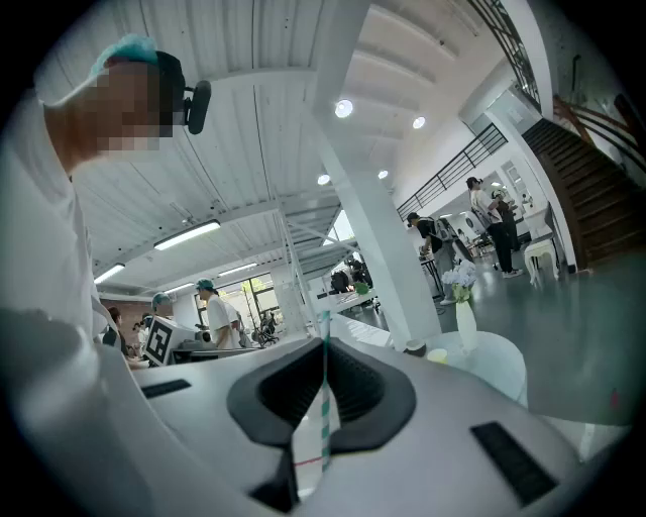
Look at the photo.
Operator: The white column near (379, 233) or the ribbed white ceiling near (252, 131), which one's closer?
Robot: the white column
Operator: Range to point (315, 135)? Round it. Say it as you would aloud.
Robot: one hundred eight centimetres
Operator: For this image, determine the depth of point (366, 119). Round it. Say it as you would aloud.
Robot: two hundred sixty centimetres
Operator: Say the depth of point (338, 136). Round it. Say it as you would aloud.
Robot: ninety-six centimetres
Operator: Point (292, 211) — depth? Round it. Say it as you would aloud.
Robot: one hundred twenty centimetres
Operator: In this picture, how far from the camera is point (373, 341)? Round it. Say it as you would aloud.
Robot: one hundred nine centimetres
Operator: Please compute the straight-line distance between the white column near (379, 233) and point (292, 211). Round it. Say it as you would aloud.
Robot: seventy-three centimetres
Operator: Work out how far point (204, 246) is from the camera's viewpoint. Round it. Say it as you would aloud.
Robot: two hundred seventy-eight centimetres
